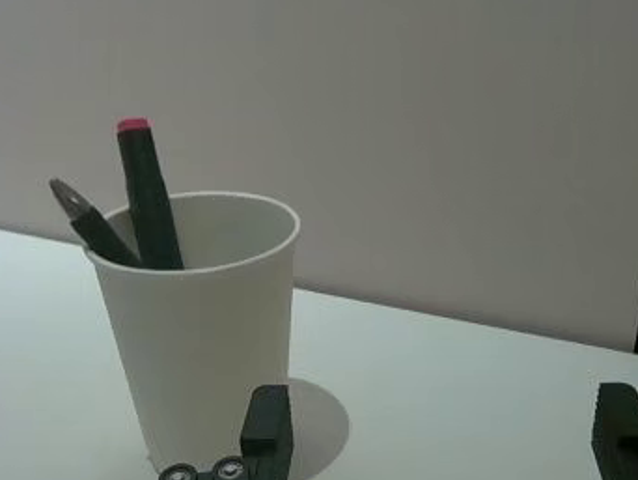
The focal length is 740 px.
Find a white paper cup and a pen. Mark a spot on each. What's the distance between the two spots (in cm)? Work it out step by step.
White paper cup: at (200, 329), depth ≈ 28.1 cm
Pen: at (84, 217), depth ≈ 29.6 cm
Gap across the image ≈ 6.7 cm
Depth gap = 29.6 − 28.1 = 1.5 cm
Distance = √(gap across the image² + depth gap²) = √(6.7² + 1.5²) = 6.9 cm
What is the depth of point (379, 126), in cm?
44.7
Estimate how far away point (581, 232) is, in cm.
42.8
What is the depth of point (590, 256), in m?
0.43
